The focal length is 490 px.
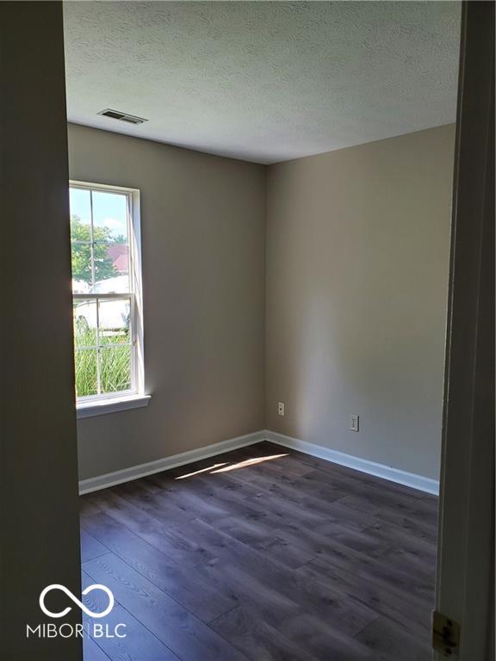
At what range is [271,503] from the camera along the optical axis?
3348mm

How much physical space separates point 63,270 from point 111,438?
2727 millimetres

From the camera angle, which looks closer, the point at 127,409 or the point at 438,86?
the point at 438,86

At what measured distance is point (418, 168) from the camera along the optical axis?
3.46 metres

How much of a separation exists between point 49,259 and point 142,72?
1716 millimetres

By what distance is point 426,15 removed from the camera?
1883 millimetres

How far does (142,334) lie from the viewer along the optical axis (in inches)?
147

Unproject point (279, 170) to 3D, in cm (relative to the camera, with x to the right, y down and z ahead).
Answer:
(29, -145, 441)

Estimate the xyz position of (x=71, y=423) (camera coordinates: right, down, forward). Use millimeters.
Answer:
(-424, 224, 1164)

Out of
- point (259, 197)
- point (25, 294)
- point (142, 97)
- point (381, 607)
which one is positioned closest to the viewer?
point (25, 294)

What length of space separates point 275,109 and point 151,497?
2.70 m

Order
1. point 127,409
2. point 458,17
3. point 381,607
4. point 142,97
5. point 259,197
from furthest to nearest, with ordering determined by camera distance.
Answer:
point 259,197 > point 127,409 > point 142,97 > point 381,607 > point 458,17

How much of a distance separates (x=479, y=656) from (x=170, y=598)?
1.96 m

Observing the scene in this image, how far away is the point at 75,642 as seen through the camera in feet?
3.92

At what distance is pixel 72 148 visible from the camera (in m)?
3.29

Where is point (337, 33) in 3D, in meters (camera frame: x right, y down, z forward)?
(0.37, -1.23, 2.02)

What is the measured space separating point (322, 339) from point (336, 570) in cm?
202

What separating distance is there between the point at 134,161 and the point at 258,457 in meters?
2.62

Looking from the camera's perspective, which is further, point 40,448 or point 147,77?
point 147,77

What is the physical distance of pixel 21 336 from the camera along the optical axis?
1.07m

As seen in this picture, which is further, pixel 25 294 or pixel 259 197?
pixel 259 197

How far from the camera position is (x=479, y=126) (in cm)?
64

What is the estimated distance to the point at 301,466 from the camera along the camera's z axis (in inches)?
159
